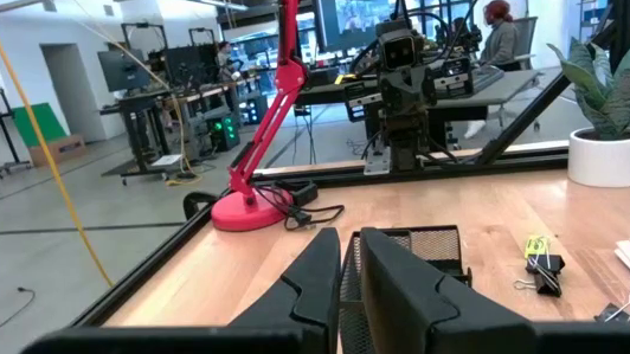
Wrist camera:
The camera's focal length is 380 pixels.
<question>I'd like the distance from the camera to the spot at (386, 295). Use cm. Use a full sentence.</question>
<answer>The estimated depth of the spot at (386, 295) from the camera is 7.9cm.</answer>
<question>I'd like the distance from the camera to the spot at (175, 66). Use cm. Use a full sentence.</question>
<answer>The estimated depth of the spot at (175, 66) from the camera is 440.0cm.</answer>
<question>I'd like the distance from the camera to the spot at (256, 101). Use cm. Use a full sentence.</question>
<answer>The estimated depth of the spot at (256, 101) from the camera is 536.1cm.</answer>
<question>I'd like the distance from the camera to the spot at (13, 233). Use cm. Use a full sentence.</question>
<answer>The estimated depth of the spot at (13, 233) from the camera is 336.2cm.</answer>
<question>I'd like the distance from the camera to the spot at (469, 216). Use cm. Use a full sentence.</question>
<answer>The estimated depth of the spot at (469, 216) from the camera is 56.4cm.</answer>
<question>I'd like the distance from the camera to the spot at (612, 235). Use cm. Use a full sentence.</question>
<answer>The estimated depth of the spot at (612, 235) from the camera is 45.9cm.</answer>
